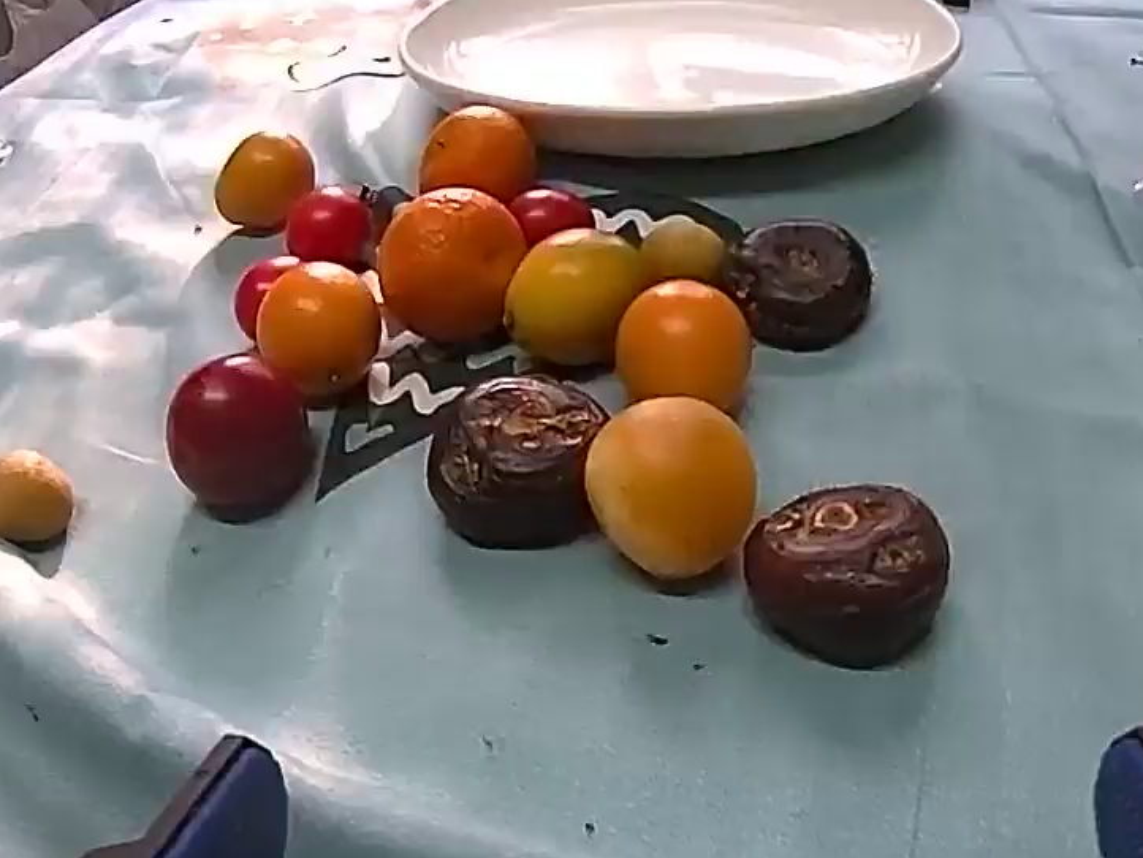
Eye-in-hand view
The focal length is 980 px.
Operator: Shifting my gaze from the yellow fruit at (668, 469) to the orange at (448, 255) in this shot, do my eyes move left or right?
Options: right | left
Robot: left
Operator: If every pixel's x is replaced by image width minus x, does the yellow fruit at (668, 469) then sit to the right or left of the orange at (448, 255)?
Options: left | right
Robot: left
